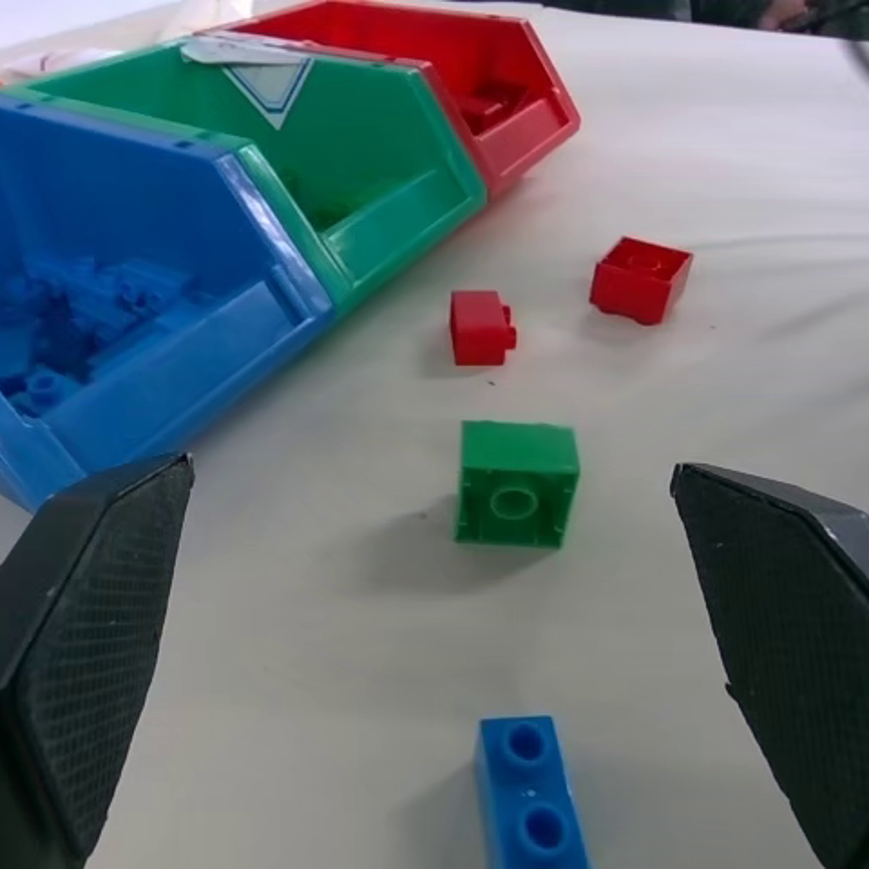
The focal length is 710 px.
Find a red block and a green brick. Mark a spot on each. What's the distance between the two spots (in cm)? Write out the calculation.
Red block: pixel (639, 279), depth ≈ 28.6 cm
Green brick: pixel (518, 466), depth ≈ 19.3 cm
Offset in the image plane ≈ 9.8 cm
Depth offset = 28.6 - 19.3 = 9.3 cm
Total distance = sqrt(offset in the image plane^2 + depth offset^2) = sqrt(9.8^2 + 9.3^2) = 13.5 cm
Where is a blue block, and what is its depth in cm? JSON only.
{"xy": [522, 783], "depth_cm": 14.1}
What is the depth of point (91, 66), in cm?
32.7
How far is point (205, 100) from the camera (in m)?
0.364
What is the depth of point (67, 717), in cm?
6.4
